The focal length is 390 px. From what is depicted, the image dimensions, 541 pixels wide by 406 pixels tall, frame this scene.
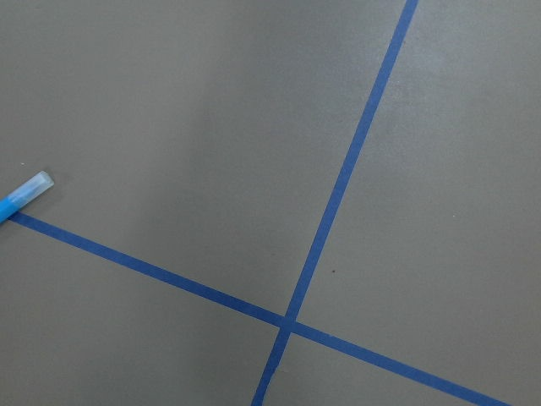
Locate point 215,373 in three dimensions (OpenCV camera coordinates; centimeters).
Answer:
(-4.8, 14.8, 33.5)

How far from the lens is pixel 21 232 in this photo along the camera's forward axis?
0.349 metres

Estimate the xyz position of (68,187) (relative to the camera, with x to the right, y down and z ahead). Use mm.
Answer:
(-181, -13, 350)

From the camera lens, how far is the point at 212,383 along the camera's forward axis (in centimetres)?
33.5

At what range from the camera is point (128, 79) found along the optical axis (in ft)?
1.168

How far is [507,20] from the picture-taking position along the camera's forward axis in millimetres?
350

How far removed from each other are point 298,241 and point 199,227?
0.088m

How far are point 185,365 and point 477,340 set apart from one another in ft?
0.822

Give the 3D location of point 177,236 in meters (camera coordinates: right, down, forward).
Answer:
(-0.083, 0.031, 0.344)

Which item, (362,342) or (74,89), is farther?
(74,89)

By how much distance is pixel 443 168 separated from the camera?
0.342 m

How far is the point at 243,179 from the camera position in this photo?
346 millimetres

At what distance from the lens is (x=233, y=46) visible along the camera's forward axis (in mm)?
355

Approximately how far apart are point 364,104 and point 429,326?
201mm

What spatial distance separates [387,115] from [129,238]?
0.833 feet

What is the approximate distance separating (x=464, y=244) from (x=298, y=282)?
0.482 ft

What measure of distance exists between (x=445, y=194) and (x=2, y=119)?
0.405 meters

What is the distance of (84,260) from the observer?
0.345m

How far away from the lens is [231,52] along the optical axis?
355mm

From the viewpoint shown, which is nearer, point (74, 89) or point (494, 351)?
point (494, 351)
